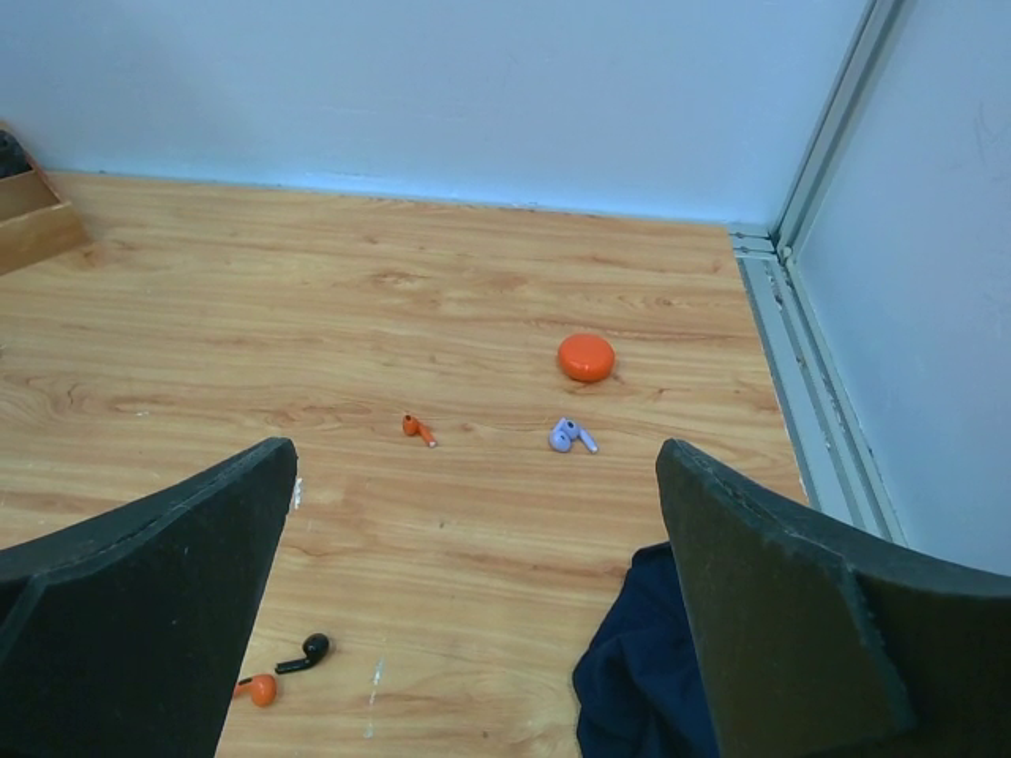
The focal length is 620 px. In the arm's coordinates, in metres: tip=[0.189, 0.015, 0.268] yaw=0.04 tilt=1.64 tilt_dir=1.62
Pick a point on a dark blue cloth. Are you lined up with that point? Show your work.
Dark blue cloth: at (637, 679)
Where the gripper would land if lowered straight down: (466, 744)
Error right in the picture ≈ 0.086 m
Error up in the picture ≈ 0.017 m
Picture right, in the arm's axes = (cos(yaw), sin(yaw)) = (cos(0.04), sin(0.04)) = (0.999, 0.040)
Picture up, in the arm's axes = (-sin(yaw), cos(yaw)) = (-0.040, 0.999)
Move = error right × picture right + error up × picture up = 0.086 × (0.999, 0.040) + 0.017 × (-0.040, 0.999) = (0.085, 0.020) m
Target = tip + move = (0.189, 0.015) + (0.085, 0.020) = (0.274, 0.035) m
Distance to move = √(0.085² + 0.020²) = 0.087 m
Lined up (within 0.02 m)? 0.087 ≥ 0.02, so no
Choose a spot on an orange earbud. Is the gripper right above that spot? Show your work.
Orange earbud: at (413, 427)
Where the gripper would land if lowered straight down: (466, 744)
Error right in the picture ≈ -0.051 m
Error up in the picture ≈ 0.217 m
Picture right, in the arm's axes = (cos(yaw), sin(yaw)) = (cos(0.04), sin(0.04)) = (0.999, 0.040)
Picture up, in the arm's axes = (-sin(yaw), cos(yaw)) = (-0.040, 0.999)
Move = error right × picture right + error up × picture up = -0.051 × (0.999, 0.040) + 0.217 × (-0.040, 0.999) = (-0.060, 0.215) m
Target = tip + move = (0.189, 0.015) + (-0.060, 0.215) = (0.129, 0.230) m
Distance to move = √((-0.060)² + 0.215²) = 0.223 m
Lined up (within 0.02 m)? 0.223 ≥ 0.02, so no
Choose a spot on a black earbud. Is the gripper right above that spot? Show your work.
Black earbud: at (318, 646)
Where the gripper would land if lowered straight down: (466, 744)
Error right in the picture ≈ -0.090 m
Error up in the picture ≈ 0.048 m
Picture right, in the arm's axes = (cos(yaw), sin(yaw)) = (cos(0.04), sin(0.04)) = (0.999, 0.040)
Picture up, in the arm's axes = (-sin(yaw), cos(yaw)) = (-0.040, 0.999)
Move = error right × picture right + error up × picture up = -0.090 × (0.999, 0.040) + 0.048 × (-0.040, 0.999) = (-0.092, 0.044) m
Target = tip + move = (0.189, 0.015) + (-0.092, 0.044) = (0.097, 0.059) m
Distance to move = √((-0.092)² + 0.044²) = 0.102 m
Lined up (within 0.02 m)? 0.102 ≥ 0.02, so no
